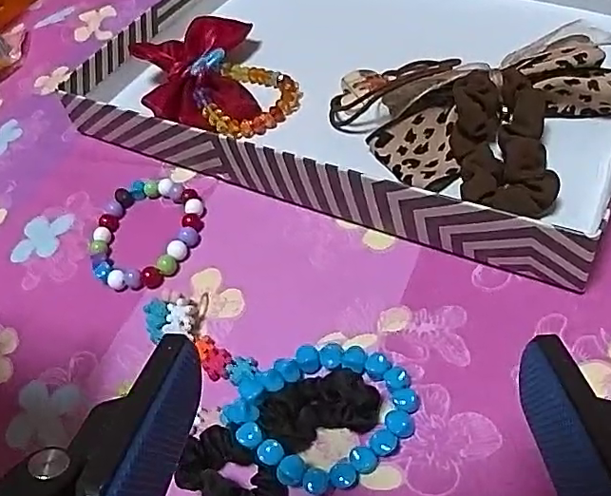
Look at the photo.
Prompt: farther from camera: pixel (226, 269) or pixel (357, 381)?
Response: pixel (226, 269)

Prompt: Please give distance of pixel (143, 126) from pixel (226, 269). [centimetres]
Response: around 9.8 cm

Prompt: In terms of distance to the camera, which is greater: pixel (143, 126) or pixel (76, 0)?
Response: pixel (76, 0)

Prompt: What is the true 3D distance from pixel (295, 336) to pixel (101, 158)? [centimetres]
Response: around 18.9 cm

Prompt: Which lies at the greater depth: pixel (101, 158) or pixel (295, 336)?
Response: pixel (101, 158)

